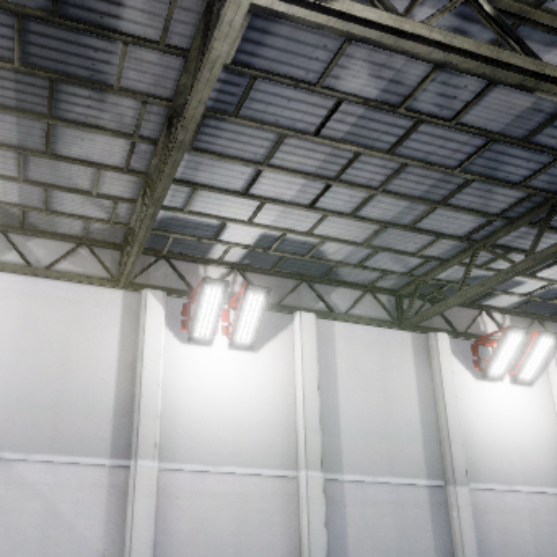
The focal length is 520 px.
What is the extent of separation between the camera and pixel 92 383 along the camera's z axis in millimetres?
10494

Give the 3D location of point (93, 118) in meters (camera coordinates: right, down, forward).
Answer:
(-3.08, -2.61, 8.54)

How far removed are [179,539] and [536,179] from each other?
32.0 feet

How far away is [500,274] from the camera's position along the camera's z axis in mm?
12191

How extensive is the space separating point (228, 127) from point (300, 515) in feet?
26.9

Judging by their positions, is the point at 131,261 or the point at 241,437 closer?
the point at 131,261

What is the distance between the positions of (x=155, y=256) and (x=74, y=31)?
6035mm

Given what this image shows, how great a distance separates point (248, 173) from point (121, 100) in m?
2.79

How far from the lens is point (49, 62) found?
7506 millimetres

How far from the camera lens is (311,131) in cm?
929

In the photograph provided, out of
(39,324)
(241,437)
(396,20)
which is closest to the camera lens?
(396,20)

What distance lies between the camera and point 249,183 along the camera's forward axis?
10.3 m

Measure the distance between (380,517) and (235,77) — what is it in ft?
32.5

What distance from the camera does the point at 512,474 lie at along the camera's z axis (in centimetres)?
1435

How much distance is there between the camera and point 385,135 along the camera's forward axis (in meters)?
9.56

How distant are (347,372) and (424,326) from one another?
9.46ft

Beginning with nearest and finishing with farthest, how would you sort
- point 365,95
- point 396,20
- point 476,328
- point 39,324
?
point 396,20, point 365,95, point 39,324, point 476,328

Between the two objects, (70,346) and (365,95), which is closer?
(365,95)

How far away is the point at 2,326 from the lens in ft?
33.3

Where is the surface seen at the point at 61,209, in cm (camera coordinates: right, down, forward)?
(-467, -148, 1075)

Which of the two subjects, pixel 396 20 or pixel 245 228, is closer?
pixel 396 20

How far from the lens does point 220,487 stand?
35.5 feet

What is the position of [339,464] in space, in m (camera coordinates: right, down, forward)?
(1.38, 4.43, 12.30)
